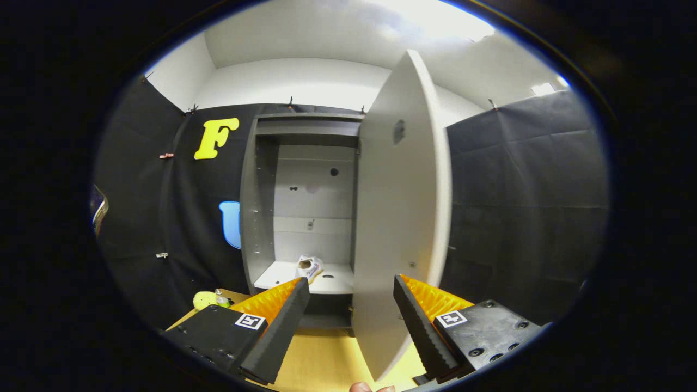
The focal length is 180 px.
I'd like the distance from the camera to the spot at (479,276). Roughly is fine. Say it as you would aloud.
seventy-one centimetres

Locate the white shoe with one point.
(309,267)

Looking at this photo, what's the depth of the spot at (475,268)? Roughly is fine. Say it as you would aloud.
seventy-six centimetres

